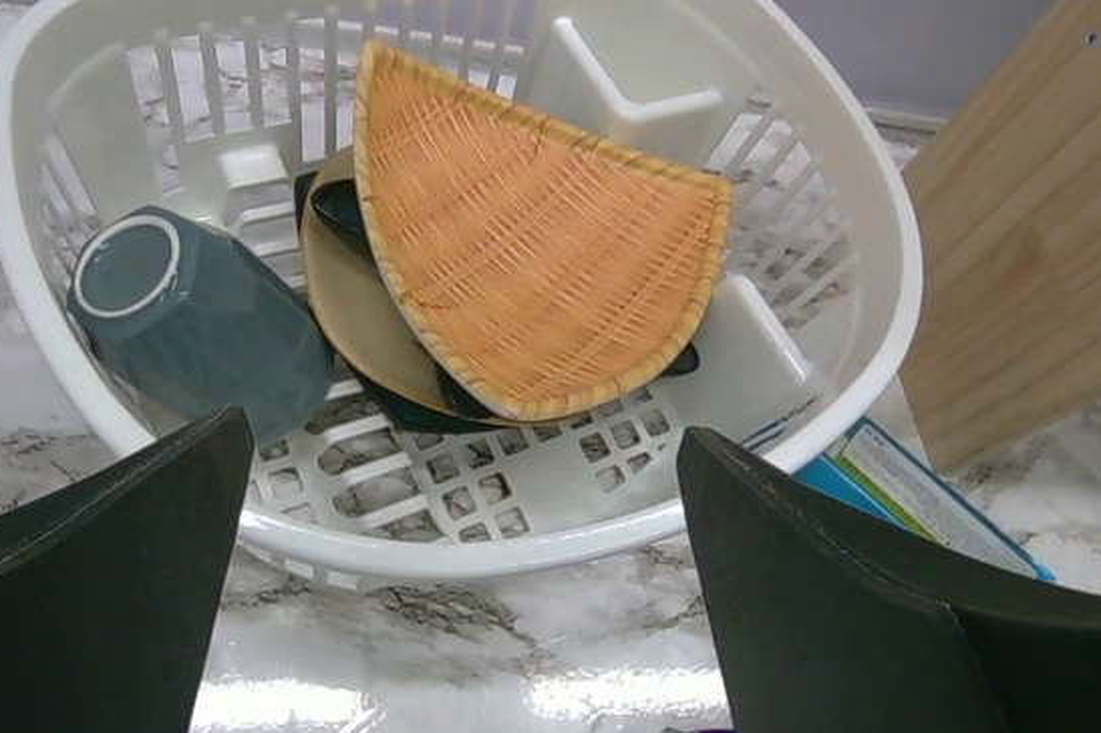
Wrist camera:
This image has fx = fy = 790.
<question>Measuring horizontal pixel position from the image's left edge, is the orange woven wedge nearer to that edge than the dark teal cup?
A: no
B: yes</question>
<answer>A: no</answer>
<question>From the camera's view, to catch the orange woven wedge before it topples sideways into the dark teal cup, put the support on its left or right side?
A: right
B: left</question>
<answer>B: left</answer>
